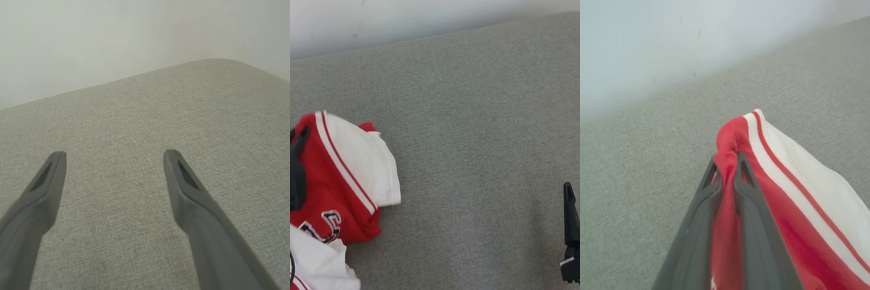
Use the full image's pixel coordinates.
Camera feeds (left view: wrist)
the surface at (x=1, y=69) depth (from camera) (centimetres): 50.9
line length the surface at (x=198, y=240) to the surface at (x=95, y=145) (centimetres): 20.1
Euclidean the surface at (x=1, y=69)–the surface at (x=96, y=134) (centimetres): 38.0
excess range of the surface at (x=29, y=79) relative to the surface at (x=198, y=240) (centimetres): 46.1
